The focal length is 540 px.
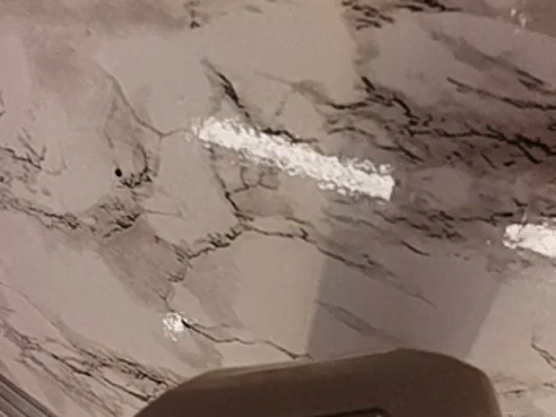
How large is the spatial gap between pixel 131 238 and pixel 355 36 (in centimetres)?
11.1

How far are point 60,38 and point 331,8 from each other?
3.70 inches

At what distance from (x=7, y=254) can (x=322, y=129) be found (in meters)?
0.187

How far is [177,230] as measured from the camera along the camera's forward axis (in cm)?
17.5

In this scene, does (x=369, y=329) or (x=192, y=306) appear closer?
(x=369, y=329)

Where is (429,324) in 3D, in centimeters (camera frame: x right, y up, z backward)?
(4.2, -3.3, -14.7)

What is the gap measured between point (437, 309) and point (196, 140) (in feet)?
0.271

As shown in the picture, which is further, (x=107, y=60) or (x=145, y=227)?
(x=145, y=227)

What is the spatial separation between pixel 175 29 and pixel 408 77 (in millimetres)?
64

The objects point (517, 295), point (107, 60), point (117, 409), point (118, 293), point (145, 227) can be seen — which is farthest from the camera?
point (117, 409)

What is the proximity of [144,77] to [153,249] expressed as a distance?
0.204 ft

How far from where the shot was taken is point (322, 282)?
0.157 meters

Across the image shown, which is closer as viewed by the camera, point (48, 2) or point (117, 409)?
point (48, 2)

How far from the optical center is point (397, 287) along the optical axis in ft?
0.478

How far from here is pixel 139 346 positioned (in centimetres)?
22.3

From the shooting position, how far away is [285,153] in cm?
14.2

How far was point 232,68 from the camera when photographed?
0.137 metres

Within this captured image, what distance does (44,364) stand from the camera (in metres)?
0.286

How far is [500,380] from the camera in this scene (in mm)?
145

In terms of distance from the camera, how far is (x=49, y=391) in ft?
0.994

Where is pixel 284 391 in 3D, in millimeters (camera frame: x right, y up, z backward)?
(1, -22, -63)

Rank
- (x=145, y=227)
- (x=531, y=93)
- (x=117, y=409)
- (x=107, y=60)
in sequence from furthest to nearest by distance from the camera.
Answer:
(x=117, y=409)
(x=145, y=227)
(x=107, y=60)
(x=531, y=93)

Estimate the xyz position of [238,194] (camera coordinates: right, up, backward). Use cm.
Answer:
(-1.1, 0.4, -15.6)
